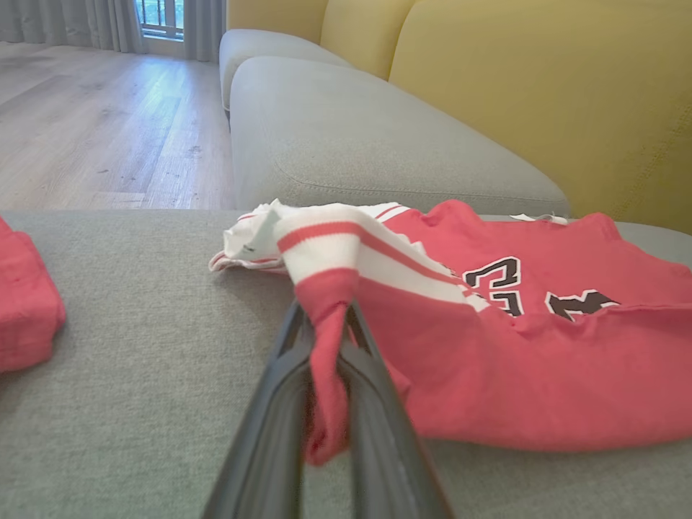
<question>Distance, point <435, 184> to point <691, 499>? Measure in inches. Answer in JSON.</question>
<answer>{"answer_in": 17.7}</answer>
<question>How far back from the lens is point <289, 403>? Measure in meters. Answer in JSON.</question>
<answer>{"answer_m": 0.065}</answer>
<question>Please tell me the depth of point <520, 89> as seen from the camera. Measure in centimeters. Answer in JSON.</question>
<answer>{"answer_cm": 82.4}</answer>
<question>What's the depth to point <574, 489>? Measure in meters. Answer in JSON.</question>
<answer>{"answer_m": 0.142}</answer>
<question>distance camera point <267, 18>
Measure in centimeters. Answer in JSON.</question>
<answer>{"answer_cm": 223.8}</answer>
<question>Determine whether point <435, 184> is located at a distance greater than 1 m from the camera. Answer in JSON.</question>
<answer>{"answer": false}</answer>
